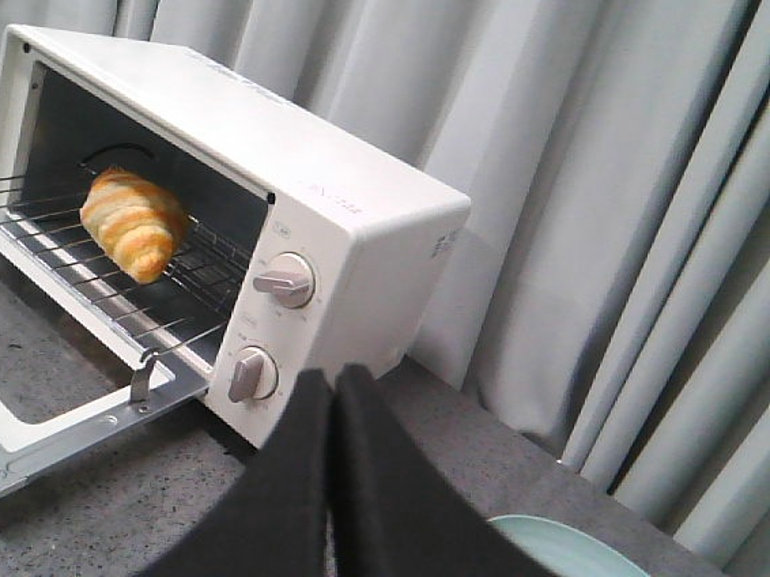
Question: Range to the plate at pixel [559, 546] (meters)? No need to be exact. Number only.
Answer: 0.51

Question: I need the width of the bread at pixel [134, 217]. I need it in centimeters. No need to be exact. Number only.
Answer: 8

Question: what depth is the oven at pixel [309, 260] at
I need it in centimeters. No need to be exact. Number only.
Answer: 42

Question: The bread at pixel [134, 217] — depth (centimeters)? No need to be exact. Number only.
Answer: 52

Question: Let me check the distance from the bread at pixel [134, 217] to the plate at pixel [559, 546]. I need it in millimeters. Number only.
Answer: 411

